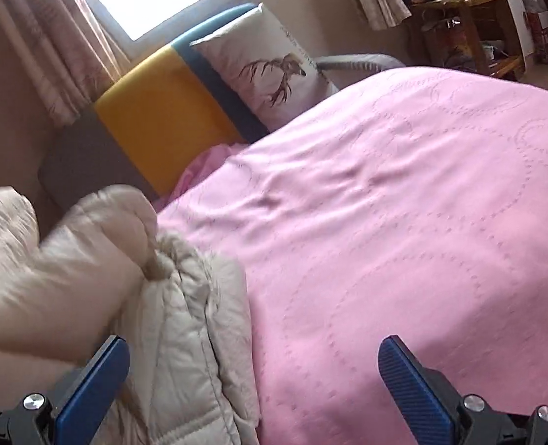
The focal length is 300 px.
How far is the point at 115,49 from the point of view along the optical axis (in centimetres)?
112.1

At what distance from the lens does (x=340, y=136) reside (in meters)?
0.433

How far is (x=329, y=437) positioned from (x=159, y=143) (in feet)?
3.709

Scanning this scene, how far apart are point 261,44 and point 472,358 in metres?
1.122

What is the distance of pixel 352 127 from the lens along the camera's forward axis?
43.5cm

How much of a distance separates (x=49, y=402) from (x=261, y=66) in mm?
1111

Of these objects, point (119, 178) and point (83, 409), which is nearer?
point (83, 409)

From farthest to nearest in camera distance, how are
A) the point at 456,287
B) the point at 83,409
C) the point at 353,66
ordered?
1. the point at 353,66
2. the point at 456,287
3. the point at 83,409

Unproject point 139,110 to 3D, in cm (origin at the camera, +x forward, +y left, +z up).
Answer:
(104.2, 50.4, 44.4)

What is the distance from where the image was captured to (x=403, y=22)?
1464mm

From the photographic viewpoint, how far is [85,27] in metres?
0.933

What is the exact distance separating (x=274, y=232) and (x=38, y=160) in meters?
1.386

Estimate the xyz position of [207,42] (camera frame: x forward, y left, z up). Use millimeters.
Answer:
(960, 223, 667)

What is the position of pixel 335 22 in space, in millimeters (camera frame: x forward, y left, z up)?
(1397, -353, 1103)

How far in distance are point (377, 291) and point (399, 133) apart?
0.241 m

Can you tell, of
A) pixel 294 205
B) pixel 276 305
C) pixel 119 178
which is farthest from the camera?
pixel 119 178

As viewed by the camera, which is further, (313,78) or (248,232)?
(313,78)

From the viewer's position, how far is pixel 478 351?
139 mm

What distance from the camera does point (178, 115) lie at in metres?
1.076

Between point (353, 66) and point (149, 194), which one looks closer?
point (353, 66)

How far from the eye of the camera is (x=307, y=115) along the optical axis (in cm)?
55.1

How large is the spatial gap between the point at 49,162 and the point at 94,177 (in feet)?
0.831

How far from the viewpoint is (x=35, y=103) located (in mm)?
1017
